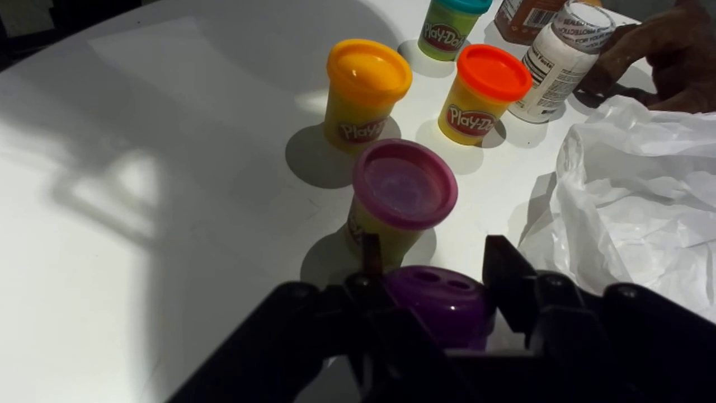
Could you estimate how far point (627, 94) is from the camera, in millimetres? 369 mm
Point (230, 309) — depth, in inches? 7.5 in
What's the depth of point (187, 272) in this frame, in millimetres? 198 mm
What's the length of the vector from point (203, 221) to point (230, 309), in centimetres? 5.2 cm
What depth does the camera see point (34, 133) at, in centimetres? 22.5 cm
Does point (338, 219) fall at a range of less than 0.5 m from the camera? yes
